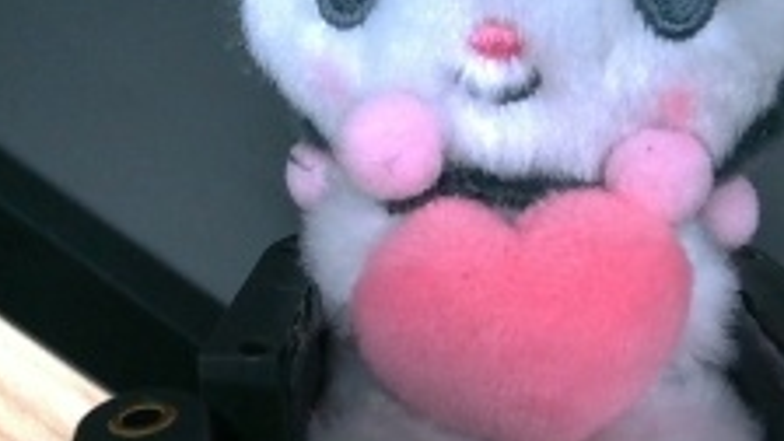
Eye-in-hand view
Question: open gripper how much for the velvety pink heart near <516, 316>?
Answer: 0.028 m

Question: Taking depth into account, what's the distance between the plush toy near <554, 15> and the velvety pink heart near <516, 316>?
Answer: roughly 0.026 m

